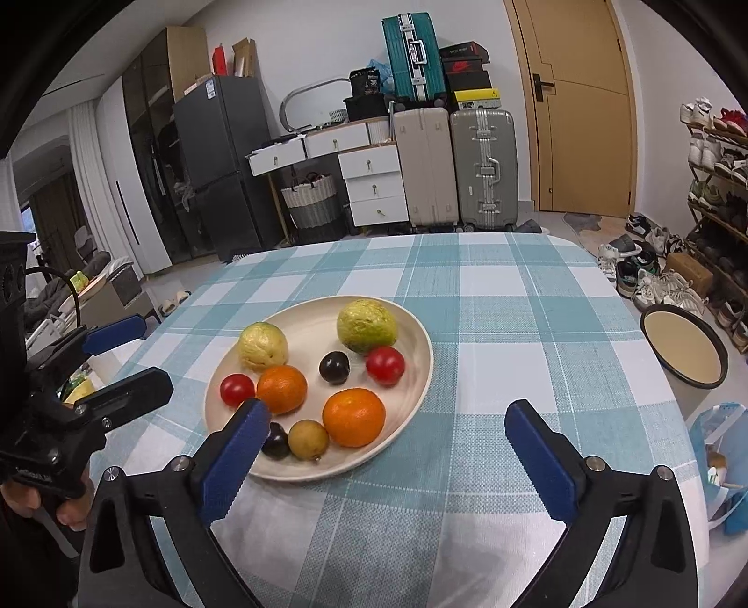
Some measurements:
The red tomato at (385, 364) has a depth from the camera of 21.2 centimeters.
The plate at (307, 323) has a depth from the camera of 30.2 centimeters.
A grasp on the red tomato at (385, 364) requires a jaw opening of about 3.0 centimeters.
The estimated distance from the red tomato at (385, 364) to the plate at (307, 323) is 12.7 centimeters.
